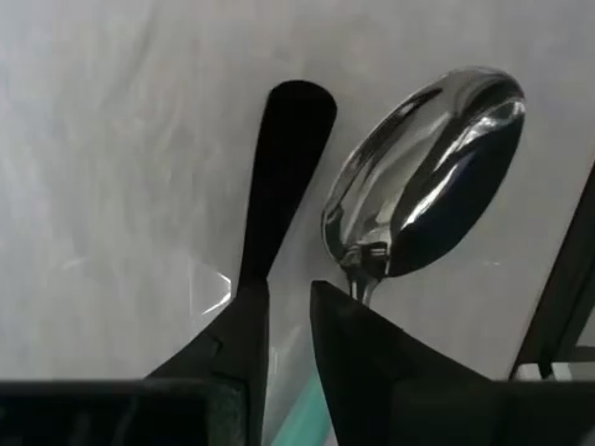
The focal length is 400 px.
The silver bowl seen at [427, 167] should sit in the middle of the final image. Adding canvas is not allowed, only trimming: which side, right or left?
=> Left
If the camera panned left, would the silver bowl seen at [427, 167]'s distance from the centre of the view grow?
=> Yes
